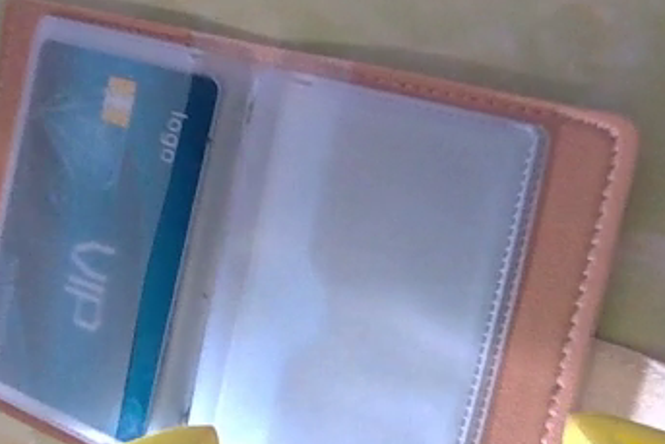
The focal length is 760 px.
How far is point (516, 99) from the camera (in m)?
0.15
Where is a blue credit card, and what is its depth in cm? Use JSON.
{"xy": [105, 179], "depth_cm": 18.2}
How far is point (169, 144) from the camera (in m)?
0.17
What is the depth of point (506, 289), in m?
0.15
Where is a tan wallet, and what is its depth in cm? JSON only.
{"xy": [390, 237], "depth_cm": 15.3}
